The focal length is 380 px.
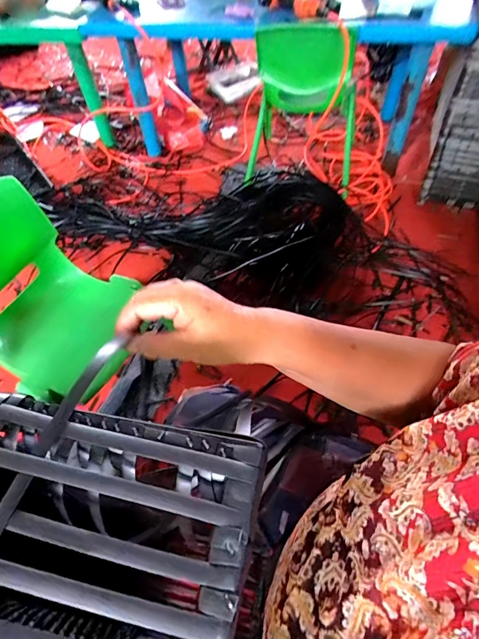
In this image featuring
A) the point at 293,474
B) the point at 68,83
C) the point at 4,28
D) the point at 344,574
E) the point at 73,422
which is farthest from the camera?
the point at 68,83

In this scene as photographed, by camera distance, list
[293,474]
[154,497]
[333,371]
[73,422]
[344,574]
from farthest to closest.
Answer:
[293,474]
[333,371]
[344,574]
[73,422]
[154,497]

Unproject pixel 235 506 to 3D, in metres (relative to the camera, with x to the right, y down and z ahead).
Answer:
(-0.002, 0.093, 0.186)

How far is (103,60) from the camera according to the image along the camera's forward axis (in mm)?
2153

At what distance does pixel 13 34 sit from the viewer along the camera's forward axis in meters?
1.360

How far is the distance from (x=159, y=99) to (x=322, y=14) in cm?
76.7

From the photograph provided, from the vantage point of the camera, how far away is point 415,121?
5.360 feet

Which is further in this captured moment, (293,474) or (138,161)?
(138,161)

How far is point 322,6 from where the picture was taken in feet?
3.304

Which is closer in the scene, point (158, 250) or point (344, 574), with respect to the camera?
point (344, 574)

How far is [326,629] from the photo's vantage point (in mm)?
257

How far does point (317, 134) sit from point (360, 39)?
15.58 inches

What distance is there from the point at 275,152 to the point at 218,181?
0.269 meters

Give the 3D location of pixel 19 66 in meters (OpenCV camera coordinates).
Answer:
(-1.253, -1.439, 2.141)

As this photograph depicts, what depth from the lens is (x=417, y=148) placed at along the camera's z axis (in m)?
1.395

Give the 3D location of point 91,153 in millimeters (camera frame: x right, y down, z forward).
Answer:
(-627, -700, 1590)

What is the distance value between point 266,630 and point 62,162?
5.519 ft

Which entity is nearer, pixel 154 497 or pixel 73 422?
pixel 154 497

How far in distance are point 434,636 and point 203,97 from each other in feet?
7.201

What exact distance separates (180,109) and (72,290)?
1034 millimetres

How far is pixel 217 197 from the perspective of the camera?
136.3 centimetres

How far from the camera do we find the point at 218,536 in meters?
0.181

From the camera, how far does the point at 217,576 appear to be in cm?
17.0
